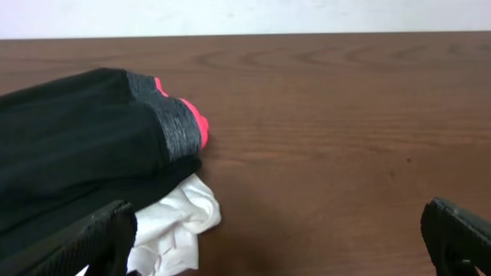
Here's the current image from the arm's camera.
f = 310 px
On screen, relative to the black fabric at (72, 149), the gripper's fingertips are lower.
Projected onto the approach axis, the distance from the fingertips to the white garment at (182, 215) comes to 14.0 cm.
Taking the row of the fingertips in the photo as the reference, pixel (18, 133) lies above it.
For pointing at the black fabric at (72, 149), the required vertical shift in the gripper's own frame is down.
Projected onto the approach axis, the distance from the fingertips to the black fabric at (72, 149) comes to 14.0 cm.
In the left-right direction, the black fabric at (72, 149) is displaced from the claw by 17.3 cm to the left.
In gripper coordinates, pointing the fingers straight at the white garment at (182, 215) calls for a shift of 9.1 cm to the left and 14.4 cm down.
